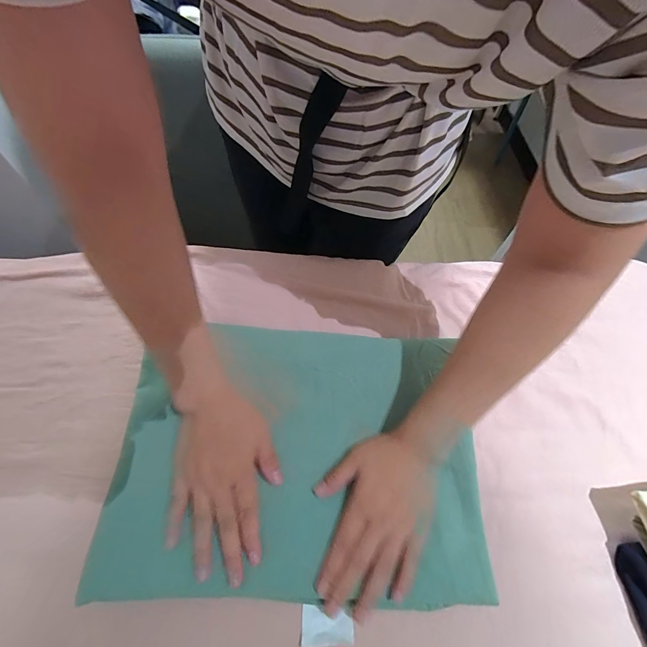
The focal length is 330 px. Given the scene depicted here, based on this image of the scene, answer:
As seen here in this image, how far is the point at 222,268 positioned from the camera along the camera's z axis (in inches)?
18.10

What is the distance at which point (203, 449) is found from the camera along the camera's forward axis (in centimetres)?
32.8

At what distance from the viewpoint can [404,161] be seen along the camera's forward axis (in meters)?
0.375

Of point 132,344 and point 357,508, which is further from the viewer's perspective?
point 132,344

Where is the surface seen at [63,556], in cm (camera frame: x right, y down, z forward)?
(-26.2, 23.5, 33.4)

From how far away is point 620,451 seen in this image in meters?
0.394

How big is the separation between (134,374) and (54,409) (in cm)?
10.3

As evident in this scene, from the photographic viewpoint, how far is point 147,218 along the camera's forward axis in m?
0.248

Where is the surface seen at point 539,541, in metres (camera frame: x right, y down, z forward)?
(0.234, 0.236, 0.359)

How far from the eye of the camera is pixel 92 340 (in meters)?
0.439

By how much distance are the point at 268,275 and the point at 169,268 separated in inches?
8.15

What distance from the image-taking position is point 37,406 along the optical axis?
40.8 centimetres

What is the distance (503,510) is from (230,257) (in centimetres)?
46.5

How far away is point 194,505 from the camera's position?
322 mm

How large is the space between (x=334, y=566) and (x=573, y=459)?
0.306 m

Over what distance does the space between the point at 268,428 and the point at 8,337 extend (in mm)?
390

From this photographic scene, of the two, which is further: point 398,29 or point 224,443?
point 224,443

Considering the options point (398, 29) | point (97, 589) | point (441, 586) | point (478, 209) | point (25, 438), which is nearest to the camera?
point (398, 29)

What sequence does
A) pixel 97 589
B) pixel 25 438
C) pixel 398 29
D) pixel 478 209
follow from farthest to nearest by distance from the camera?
pixel 478 209 > pixel 25 438 > pixel 97 589 > pixel 398 29

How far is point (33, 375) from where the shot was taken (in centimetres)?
42.6

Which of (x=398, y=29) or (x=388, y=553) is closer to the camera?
(x=398, y=29)

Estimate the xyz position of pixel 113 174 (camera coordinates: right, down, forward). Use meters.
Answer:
(-0.141, -0.100, 0.222)

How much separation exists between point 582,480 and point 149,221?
0.520 m
